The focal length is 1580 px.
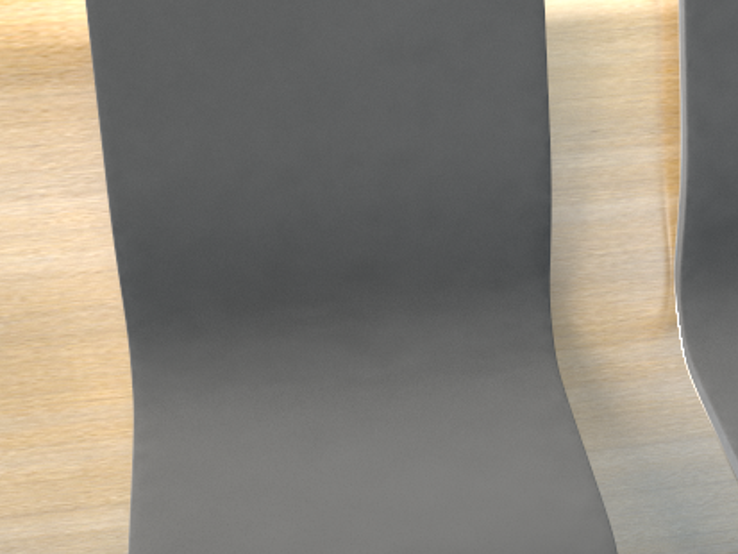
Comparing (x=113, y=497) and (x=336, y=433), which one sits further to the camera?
(x=113, y=497)

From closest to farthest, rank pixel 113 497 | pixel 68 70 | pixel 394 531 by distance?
1. pixel 394 531
2. pixel 68 70
3. pixel 113 497

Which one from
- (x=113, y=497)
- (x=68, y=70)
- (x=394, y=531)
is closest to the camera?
(x=394, y=531)

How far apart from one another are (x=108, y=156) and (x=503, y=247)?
46 centimetres

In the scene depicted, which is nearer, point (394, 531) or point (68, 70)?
point (394, 531)

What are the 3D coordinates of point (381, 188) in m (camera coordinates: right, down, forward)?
(0.01, -0.10, 1.79)

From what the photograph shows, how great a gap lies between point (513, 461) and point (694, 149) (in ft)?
1.36

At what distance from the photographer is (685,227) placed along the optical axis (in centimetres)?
185

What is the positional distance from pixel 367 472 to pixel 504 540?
7.2 inches

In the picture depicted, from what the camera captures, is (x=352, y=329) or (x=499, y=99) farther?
(x=352, y=329)

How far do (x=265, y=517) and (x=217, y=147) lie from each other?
40cm

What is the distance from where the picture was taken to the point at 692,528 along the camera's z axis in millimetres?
2055

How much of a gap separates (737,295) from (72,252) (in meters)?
0.79

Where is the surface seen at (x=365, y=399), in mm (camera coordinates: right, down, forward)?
(-3, 140, 1851)

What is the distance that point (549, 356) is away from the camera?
1.88m

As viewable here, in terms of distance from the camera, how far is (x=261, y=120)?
175cm

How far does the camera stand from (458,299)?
1877mm

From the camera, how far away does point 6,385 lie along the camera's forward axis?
74.9 inches

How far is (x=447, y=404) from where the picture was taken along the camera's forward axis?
184 centimetres

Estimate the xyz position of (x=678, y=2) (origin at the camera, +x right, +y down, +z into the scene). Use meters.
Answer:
(0.35, -0.31, 1.78)

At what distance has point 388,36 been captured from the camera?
1.73 metres

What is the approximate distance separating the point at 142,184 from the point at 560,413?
53 cm

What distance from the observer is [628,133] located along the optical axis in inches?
73.3
